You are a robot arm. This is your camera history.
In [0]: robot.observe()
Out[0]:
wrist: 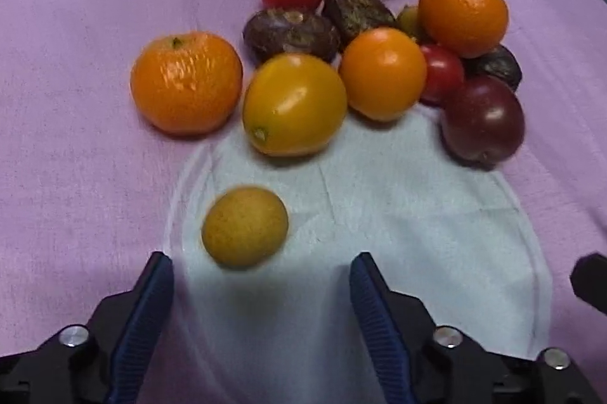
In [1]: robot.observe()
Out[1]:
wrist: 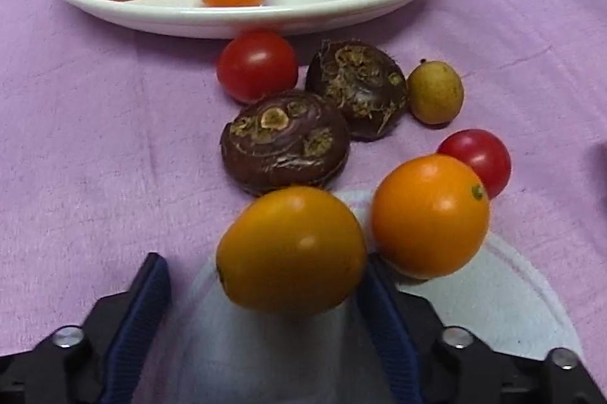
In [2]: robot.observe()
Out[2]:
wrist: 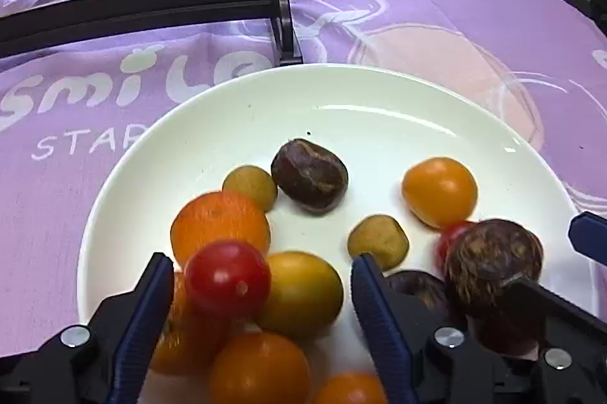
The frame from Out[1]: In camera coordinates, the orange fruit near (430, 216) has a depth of 3.8 inches.
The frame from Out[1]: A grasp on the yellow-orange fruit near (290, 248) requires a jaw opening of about 1.6 inches.
